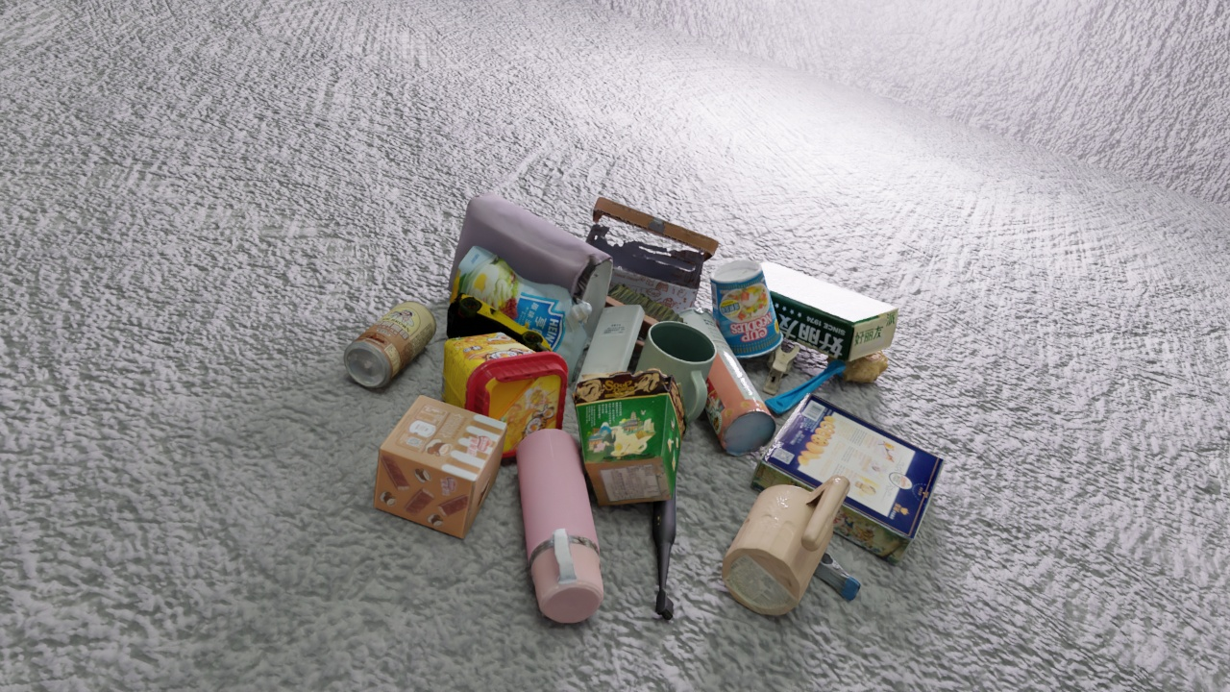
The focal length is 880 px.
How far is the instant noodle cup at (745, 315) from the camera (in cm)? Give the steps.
Edge pixels: (729, 261), (757, 357)
True size across the view: about 13.4 cm
Size in the image = sqrt((757 - 729)^2 + (357 - 261)^2) = 100 px
Depth = focal length * true size / size in the image = 880 * 13.4 / 100 = 117.9 cm
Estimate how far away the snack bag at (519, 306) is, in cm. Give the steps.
Edge pixels: (462, 260), (585, 347)
True size across the view: about 18.5 cm
Size in the image = sqrt((585 - 462)^2 + (347 - 260)^2) = 151 px
Depth = focal length * true size / size in the image = 880 * 18.5 / 151 = 107.8 cm
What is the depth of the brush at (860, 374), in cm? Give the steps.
Edge pixels: (766, 402), (886, 359)
True size across the view: about 17.5 cm
Size in the image = sqrt((886 - 766)^2 + (402 - 359)^2) = 127 px
Depth = focal length * true size / size in the image = 880 * 17.5 / 127 = 121.3 cm
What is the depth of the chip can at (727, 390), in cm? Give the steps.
Edge pixels: (681, 313), (759, 448)
True size across the view: about 19.5 cm
Size in the image = sqrt((759 - 681)^2 + (448 - 313)^2) = 156 px
Depth = focal length * true size / size in the image = 880 * 19.5 / 156 = 110.0 cm
